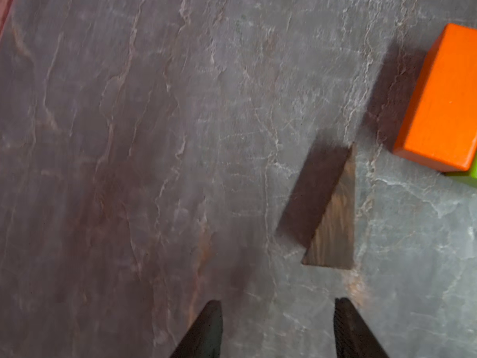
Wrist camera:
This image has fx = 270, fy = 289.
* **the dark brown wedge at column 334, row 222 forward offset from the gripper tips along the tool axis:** 0.04m
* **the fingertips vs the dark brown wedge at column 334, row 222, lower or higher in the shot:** lower
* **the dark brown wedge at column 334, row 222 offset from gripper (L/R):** right 0.03m
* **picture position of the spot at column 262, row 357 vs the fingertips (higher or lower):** lower
